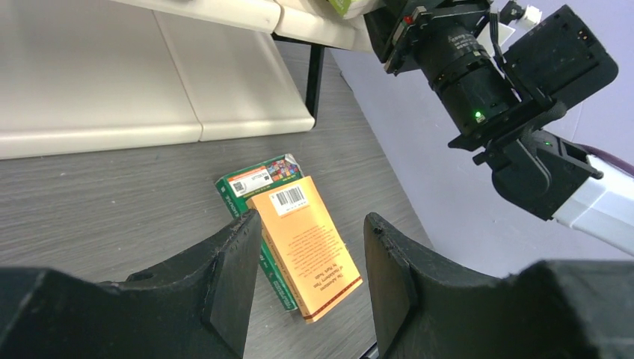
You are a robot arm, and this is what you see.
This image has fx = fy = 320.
Input: The tan book at (300, 235): still ahead of the fingertips after they advance 12 in in the direction they face?
Output: no
Input: Compared with the jaws, is the green book at (274, 172) on the left or the right?
Output: To line up with the green book at (274, 172), the gripper must shift left.
Input: What's the depth to the green book at (274, 172)?
Output: The camera is separated from the green book at (274, 172) by 19 in.
